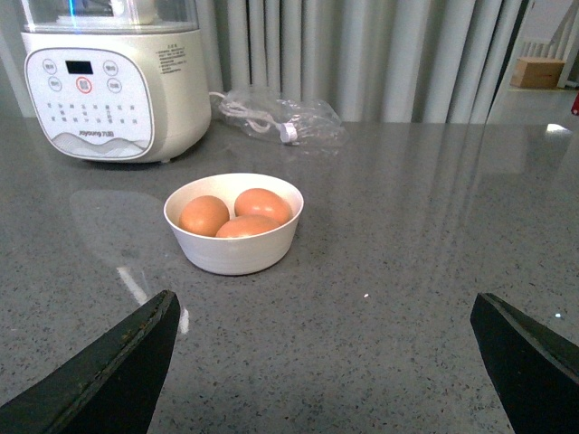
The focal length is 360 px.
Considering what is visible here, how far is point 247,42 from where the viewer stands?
0.645m

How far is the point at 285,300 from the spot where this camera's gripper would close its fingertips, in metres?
0.179

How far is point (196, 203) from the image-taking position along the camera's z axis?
1.039ft

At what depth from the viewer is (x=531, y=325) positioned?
8.2 centimetres

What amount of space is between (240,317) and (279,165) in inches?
11.57

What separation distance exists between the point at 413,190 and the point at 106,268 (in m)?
0.348

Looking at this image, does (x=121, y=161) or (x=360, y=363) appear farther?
(x=121, y=161)

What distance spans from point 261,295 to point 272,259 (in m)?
0.033

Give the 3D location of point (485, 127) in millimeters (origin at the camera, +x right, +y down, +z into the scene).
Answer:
(370, -177, 677)

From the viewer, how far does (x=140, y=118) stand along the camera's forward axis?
1.424ft

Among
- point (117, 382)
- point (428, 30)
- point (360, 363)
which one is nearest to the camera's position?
point (117, 382)

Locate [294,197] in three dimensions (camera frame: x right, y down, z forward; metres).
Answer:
(0.004, -0.022, 0.329)

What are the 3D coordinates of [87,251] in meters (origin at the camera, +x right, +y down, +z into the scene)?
(-0.186, 0.028, 0.327)

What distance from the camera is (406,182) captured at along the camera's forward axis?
46.4cm

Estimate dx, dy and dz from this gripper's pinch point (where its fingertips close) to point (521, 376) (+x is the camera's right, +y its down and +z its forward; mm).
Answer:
(44, 12, -20)

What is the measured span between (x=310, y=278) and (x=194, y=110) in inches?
12.76

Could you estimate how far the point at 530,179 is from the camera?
474 mm

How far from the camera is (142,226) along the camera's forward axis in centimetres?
36.7

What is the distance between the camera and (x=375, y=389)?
0.694ft

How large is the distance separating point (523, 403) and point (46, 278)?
13.07 inches

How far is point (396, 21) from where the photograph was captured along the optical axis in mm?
640

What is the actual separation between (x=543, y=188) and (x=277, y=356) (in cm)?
41.4

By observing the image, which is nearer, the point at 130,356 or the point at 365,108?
the point at 130,356

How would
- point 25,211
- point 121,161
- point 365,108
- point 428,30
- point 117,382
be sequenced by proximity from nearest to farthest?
point 117,382 → point 25,211 → point 121,161 → point 428,30 → point 365,108

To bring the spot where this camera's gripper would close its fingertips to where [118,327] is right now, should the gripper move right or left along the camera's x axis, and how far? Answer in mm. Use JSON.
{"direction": "left", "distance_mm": 47}

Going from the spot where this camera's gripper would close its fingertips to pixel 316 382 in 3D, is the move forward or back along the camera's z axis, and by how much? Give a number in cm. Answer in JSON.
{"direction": "forward", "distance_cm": 11.5}

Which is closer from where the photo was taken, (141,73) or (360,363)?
(360,363)
